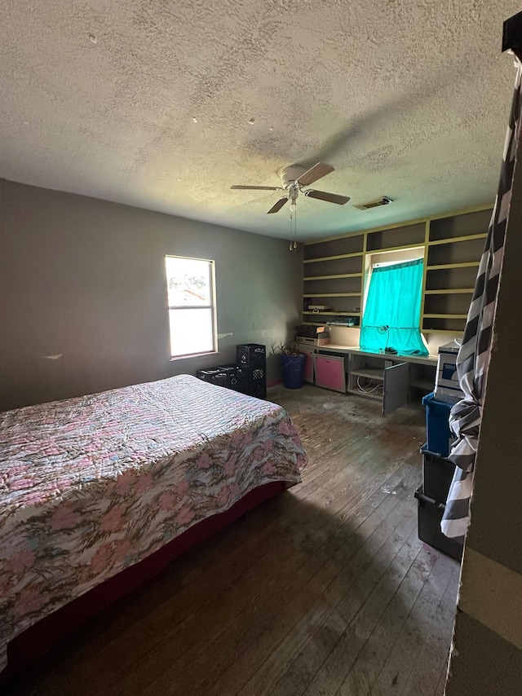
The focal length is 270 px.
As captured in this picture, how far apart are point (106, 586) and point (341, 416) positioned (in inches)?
118

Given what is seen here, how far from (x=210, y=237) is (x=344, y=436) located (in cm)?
320

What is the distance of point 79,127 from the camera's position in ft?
5.67

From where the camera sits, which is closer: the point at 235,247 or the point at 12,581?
the point at 12,581

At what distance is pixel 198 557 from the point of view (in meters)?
1.67

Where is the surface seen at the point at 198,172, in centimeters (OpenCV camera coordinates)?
(-53, -150, 233)

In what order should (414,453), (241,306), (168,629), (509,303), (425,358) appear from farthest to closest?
(241,306), (425,358), (414,453), (168,629), (509,303)

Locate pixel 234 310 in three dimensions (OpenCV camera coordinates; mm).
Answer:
(-421, -602, 4336)

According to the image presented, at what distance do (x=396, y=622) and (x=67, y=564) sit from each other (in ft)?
5.08

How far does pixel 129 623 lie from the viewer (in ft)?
4.33

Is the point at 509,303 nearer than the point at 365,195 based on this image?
Yes

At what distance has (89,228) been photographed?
291cm

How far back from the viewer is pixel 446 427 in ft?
5.52

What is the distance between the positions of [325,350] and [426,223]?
2357 millimetres

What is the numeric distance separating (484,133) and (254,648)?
3211 millimetres

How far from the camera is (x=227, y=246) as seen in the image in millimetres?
4137

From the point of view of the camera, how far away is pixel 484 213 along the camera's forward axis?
3.41 m

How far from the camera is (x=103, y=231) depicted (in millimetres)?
3002

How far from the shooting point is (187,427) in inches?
73.4

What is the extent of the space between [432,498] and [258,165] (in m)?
2.71

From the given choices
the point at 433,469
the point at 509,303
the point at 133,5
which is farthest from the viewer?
the point at 433,469

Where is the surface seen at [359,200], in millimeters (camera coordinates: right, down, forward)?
(1093, -1646, 3039)

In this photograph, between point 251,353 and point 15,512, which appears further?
point 251,353
